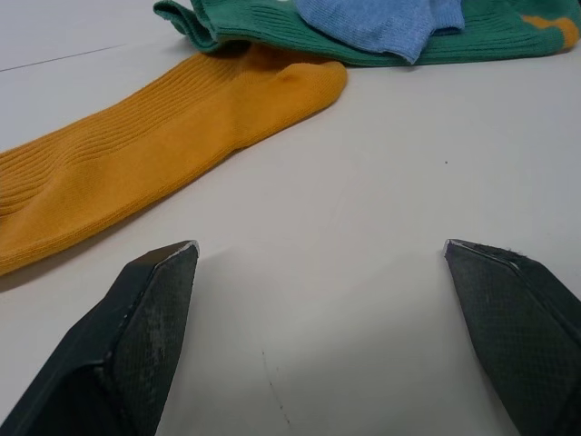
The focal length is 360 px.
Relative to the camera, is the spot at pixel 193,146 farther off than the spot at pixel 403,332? yes
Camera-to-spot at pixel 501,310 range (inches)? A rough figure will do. ~3 inches
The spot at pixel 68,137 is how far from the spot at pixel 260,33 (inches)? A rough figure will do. ~4 inches
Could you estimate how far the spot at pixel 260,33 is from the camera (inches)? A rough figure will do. ~7 inches
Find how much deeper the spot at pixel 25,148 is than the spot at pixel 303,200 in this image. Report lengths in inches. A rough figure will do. ~1 inch
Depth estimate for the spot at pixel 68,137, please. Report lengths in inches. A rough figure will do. ~6 inches
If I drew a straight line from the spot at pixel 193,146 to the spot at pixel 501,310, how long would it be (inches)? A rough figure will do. ~5 inches
